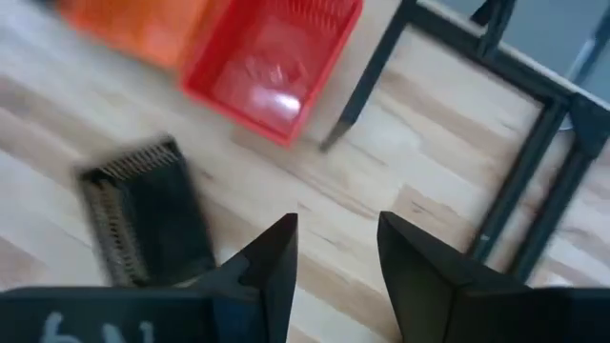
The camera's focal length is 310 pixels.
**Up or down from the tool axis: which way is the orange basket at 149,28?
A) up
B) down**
A

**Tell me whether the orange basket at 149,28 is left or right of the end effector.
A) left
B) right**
A

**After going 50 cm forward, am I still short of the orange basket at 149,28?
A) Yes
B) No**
B

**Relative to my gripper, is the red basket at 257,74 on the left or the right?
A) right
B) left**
B

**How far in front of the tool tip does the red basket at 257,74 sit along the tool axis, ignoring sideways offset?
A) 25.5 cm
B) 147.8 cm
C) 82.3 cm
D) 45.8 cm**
A

